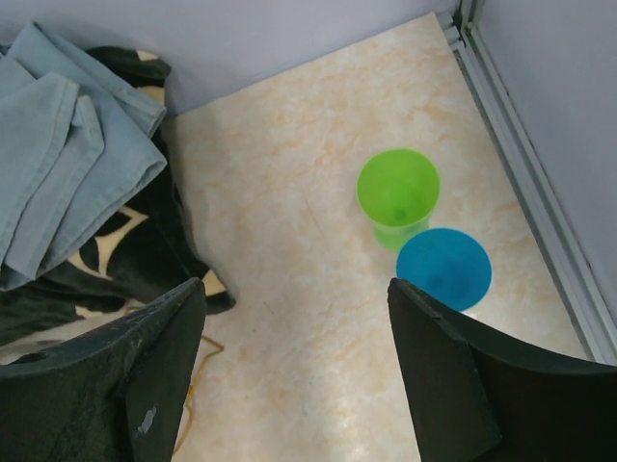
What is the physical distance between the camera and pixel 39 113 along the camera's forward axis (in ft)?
1.375

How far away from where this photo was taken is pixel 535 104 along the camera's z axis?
50.9 cm

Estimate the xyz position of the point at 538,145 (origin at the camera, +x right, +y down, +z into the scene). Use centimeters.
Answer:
(32.8, -12.6, 53.4)

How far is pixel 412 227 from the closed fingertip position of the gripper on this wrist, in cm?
24.7

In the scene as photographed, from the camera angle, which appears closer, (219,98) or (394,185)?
(394,185)

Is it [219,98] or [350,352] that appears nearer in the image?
[350,352]

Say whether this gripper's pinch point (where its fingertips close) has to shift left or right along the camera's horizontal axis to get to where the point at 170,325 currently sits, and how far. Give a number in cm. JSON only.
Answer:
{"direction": "left", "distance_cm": 3.6}

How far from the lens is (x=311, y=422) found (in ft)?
1.657

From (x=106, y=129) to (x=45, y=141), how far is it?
0.230 feet

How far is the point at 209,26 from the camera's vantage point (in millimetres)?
529

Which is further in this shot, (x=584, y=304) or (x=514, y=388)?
(x=584, y=304)

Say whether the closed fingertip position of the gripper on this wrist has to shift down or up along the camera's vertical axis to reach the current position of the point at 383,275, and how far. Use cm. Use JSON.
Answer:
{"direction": "down", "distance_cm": 3.7}

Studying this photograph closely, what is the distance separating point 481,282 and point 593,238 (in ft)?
0.793

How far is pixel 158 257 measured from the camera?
0.506 m

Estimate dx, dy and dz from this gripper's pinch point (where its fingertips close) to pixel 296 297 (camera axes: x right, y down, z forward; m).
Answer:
(-0.013, 0.072, 0.397)

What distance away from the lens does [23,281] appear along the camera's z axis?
0.472m

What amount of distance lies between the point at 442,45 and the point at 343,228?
321 millimetres

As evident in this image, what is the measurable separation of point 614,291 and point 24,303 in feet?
2.598

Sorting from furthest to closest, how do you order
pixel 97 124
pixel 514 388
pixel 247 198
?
1. pixel 247 198
2. pixel 97 124
3. pixel 514 388

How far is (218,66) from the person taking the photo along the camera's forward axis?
0.600 meters

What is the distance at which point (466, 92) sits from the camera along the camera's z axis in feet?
1.797

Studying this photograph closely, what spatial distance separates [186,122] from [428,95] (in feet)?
1.328

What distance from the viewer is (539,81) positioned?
485 mm

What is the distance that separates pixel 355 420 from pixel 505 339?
46.2 centimetres

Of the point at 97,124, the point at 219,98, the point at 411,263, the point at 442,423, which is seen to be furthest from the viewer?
the point at 219,98

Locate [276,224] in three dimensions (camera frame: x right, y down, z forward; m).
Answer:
(-0.049, -0.014, 0.577)

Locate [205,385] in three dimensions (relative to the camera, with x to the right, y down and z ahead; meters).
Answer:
(-0.150, 0.222, 0.552)
